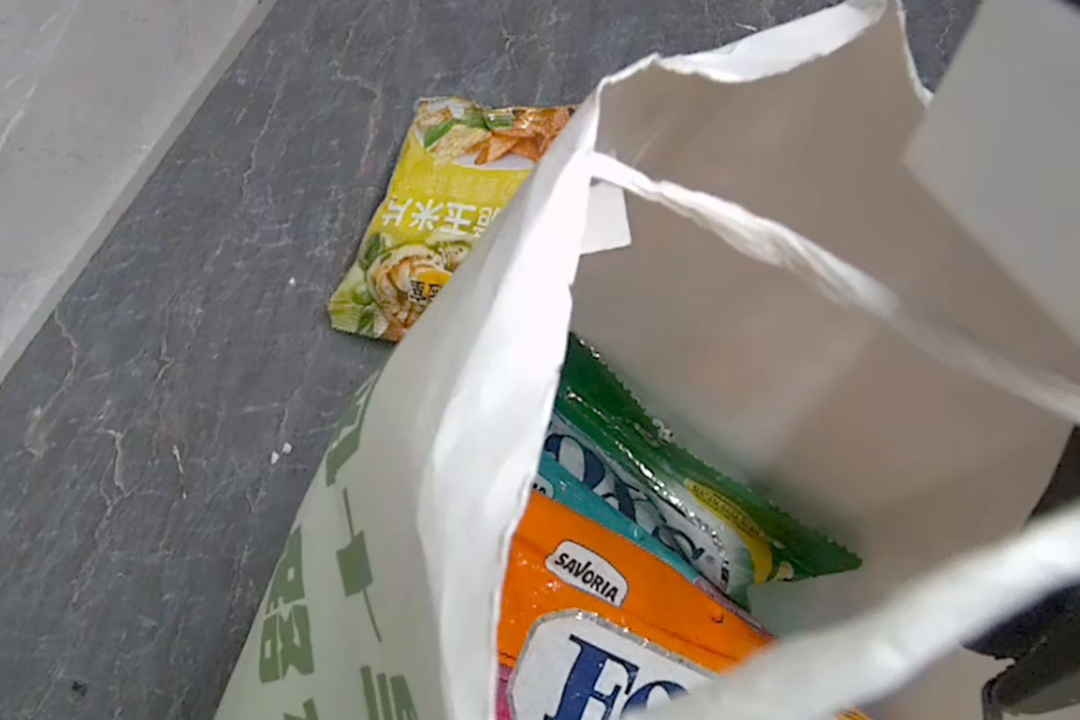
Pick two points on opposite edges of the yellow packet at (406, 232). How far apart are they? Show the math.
Physical size ≈ 13.8 cm
Edges: (337, 328), (496, 109)
Size in pixels = √((496 - 337)² + (328 - 109)²) = 271 px
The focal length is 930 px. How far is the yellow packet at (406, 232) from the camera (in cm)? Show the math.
Distance from the camera = focal length · physical size / size in pixels = 930 · 13.8 / 271 = 47.4 cm
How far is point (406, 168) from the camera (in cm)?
48.7
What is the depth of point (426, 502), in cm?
9.9
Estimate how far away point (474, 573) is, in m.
0.094
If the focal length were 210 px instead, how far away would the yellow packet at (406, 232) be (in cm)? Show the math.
Distance from the camera = focal length · physical size / size in pixels = 210 · 13.8 / 271 = 10.7 cm
